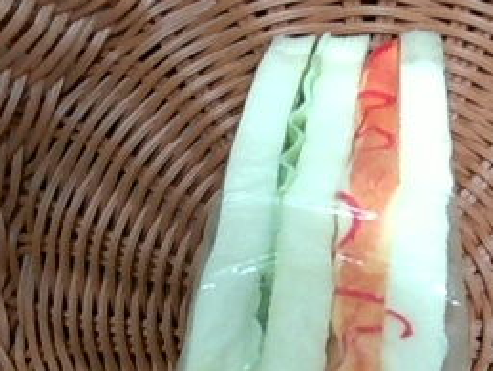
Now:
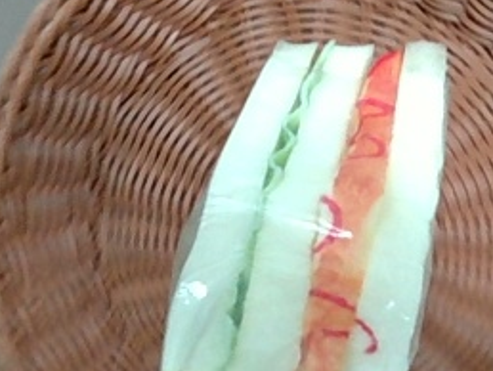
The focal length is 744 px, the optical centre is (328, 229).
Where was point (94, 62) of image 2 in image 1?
[20, 26]
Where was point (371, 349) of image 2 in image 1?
moved
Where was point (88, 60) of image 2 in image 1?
[10, 22]
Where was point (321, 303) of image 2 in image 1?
moved
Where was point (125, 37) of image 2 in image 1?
out of view
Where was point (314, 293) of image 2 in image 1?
moved
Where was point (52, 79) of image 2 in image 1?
out of view
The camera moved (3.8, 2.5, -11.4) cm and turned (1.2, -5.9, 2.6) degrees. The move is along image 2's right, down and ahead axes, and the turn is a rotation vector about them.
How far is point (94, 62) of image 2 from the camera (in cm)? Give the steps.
Match in image 1: (20, 26)
Lens distortion: small
With the camera's turn undone = (20, 26) rotated by (-1.2, 5.9, -2.6) degrees = (100, 62)
Shift in x = 100 - 94 = 6 px, too small to triangulate
Depth ~ 32.0 cm
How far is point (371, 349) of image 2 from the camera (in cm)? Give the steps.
Match in image 1: it moved, so can't triangulate
Depth ~ 14.6 cm
